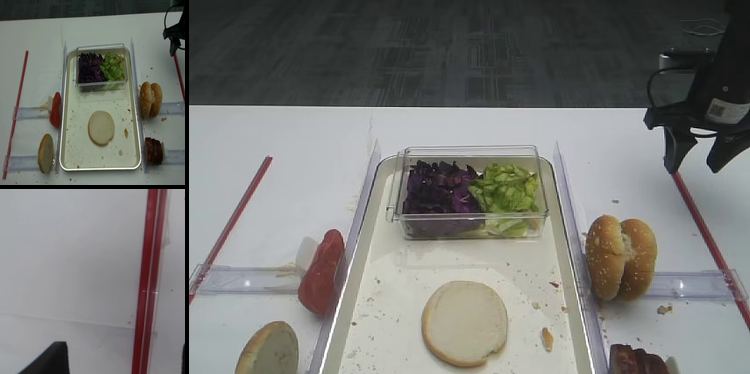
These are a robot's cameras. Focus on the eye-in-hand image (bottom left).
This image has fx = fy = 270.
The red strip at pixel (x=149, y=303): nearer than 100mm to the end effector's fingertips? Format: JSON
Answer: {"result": true}
